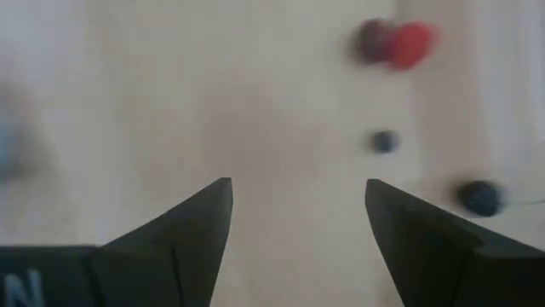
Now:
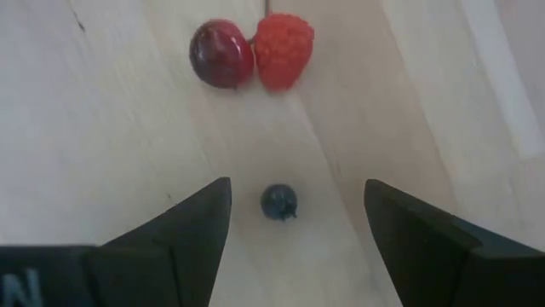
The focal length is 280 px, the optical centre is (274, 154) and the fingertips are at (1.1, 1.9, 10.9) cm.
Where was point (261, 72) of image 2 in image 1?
[396, 56]
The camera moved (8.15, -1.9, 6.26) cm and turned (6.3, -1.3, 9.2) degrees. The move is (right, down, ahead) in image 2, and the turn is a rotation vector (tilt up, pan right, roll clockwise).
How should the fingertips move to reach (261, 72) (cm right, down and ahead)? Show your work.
In image 1: (396, 56)
Lens distortion: small
With the camera's turn undone = (396, 56) rotated by (-6.3, 1.3, -9.2) degrees = (385, 71)
Disparity in x = 385 - 261 = 124 px
Pixels from centre = 385 - 274 = 111 px
Depth = (focal length * move right - pixels from centre * move ahead) / disparity = (280 * 8.15 - 111 * 6.26) / 124 = (2282 - 694.86) / 124 = 1587.14 / 124 = 12.8 cm
Right of the camera = (x - centre x) * depth / focal length = (261 - 274) * 12.8 / 280 = -0.6 cm
Down from the camera = (y - centre y) * depth / focal length = (72 - 154) * 12.8 / 280 = -3.7 cm
Offset = (right, down, depth) - fingertips = (-0.6, -3.7, 12.8) - (1.1, 1.9, 10.9) = (-1.7, -5.6, 1.9) cm
Between the fingers? no
